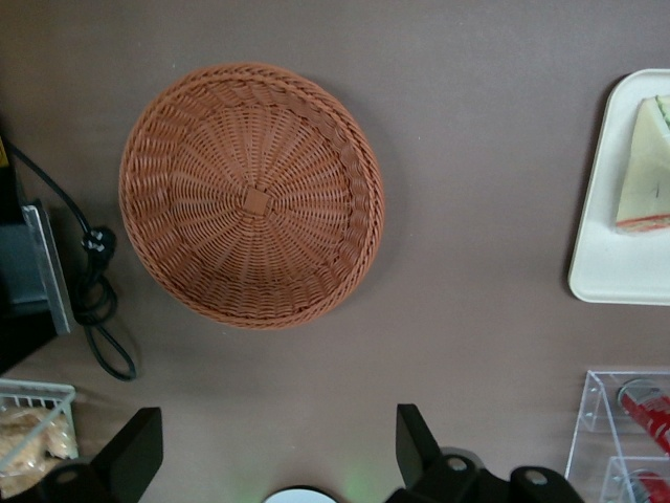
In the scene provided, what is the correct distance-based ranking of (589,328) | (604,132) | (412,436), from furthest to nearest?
(589,328) > (604,132) > (412,436)

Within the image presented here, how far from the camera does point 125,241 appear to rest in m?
0.511

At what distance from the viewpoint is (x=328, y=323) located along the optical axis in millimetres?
528

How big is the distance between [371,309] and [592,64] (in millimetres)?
367

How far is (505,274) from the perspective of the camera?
50.4cm

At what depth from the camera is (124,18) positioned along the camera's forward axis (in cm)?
43.6

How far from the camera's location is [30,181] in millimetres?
490

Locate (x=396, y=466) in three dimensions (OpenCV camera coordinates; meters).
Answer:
(0.086, 0.308, 0.594)

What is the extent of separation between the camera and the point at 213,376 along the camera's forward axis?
0.562 meters

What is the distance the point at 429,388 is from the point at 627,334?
0.262 meters

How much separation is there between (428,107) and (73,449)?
26.37 inches

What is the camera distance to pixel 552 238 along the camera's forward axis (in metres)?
0.488

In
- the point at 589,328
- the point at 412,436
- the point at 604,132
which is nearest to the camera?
the point at 412,436

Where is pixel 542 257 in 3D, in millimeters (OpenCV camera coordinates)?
(250, 0, 494)

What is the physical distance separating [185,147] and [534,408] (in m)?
0.561

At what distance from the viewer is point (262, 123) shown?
1.458 ft

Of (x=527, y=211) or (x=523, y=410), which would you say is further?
(x=523, y=410)

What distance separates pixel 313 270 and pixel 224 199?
134 millimetres

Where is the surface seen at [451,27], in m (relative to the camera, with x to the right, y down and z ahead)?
(0.119, -0.239, 0.420)

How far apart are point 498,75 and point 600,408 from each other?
456 mm

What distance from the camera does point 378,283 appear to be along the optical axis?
50.8cm

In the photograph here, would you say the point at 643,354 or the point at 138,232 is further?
the point at 643,354
